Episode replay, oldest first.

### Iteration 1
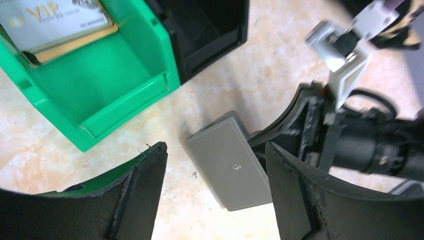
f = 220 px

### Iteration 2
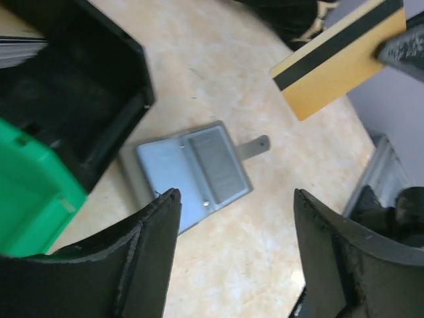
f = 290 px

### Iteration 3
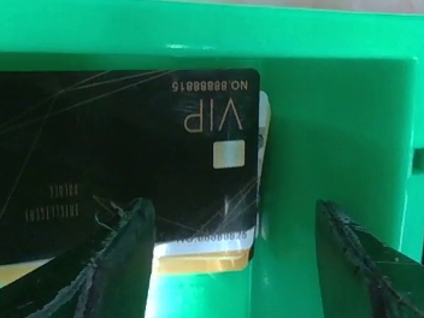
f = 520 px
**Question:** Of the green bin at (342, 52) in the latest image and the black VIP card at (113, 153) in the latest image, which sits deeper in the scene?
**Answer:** The black VIP card.

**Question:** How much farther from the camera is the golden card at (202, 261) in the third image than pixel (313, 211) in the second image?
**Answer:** 2.4in.

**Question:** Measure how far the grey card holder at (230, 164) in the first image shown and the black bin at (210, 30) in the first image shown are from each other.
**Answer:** 7.8in.

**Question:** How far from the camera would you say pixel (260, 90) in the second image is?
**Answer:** 18.1in.

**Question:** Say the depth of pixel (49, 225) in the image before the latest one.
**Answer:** 8.4in.

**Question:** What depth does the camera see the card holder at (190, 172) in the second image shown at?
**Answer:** 12.7in.

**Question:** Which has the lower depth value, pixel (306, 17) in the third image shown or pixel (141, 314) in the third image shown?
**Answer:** Pixel (306, 17) in the third image shown.

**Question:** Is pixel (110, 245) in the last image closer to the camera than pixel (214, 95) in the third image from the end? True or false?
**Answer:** True.

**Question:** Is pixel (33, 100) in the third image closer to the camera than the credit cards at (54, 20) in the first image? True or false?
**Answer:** True.

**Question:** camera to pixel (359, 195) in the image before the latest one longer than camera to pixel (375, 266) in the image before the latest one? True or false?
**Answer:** True.

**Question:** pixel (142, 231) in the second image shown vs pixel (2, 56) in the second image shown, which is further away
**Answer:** Pixel (2, 56) in the second image shown.

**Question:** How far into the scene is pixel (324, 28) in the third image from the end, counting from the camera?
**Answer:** 6.5in.

